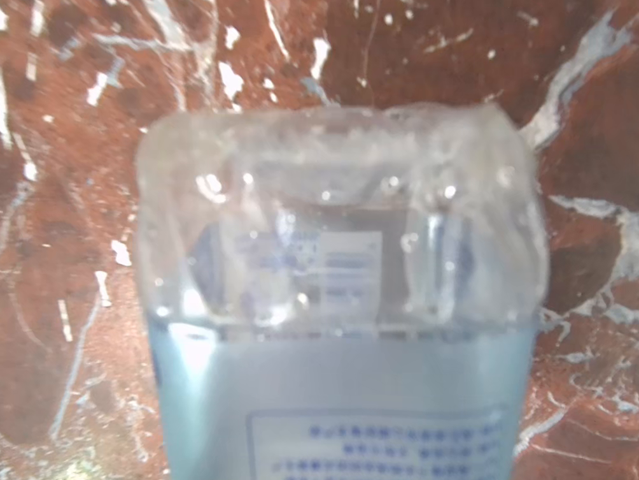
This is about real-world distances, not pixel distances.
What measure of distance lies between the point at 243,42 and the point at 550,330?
125mm

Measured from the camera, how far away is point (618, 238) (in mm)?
123

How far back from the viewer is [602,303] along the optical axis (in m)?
0.127

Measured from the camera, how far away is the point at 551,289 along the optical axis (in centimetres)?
12.9

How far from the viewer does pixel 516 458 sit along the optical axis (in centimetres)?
14.1

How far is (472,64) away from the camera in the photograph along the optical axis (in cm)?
12.1

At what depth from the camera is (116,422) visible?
0.544 feet

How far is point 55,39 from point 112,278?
7.5 cm

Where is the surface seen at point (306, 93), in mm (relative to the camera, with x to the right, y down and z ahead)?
(-4, -41, 130)

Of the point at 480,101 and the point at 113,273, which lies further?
the point at 113,273

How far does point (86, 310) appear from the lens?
0.158m

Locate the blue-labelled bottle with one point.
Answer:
[339, 328]

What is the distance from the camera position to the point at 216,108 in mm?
135

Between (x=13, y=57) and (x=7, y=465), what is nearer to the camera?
(x=13, y=57)

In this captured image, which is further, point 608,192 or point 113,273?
point 113,273

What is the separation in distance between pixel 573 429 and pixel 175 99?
0.527 feet

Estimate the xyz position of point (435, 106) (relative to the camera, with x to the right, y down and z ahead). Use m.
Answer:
(0.033, -0.036, 0.124)
